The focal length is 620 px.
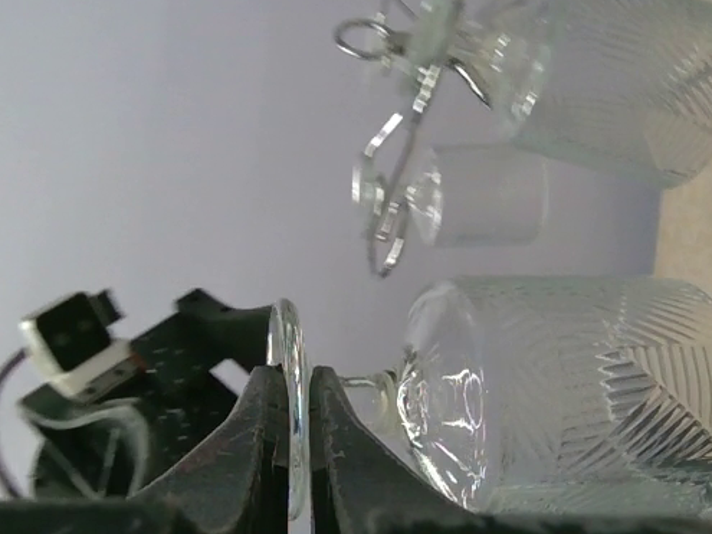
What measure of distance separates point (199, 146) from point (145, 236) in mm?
125

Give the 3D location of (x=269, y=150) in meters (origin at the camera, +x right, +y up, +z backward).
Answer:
(-0.103, 0.137, -0.738)

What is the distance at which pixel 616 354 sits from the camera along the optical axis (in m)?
0.15

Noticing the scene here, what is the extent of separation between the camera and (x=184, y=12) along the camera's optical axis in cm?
73.4

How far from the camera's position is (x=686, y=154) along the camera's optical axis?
237mm

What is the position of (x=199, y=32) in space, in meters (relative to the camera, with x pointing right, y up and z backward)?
(-0.186, 0.277, -0.735)

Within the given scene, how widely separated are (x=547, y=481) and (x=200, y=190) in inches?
25.39

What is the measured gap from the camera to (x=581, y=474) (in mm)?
146

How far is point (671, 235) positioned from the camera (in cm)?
67.6

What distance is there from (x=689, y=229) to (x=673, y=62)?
476 millimetres

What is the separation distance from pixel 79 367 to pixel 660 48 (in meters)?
0.34

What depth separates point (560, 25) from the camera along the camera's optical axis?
22.1 centimetres

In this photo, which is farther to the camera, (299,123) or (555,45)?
(299,123)

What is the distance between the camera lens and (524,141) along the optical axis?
243mm

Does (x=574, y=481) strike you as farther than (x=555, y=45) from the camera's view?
No

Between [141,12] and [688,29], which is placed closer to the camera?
[688,29]

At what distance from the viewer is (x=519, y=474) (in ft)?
0.47
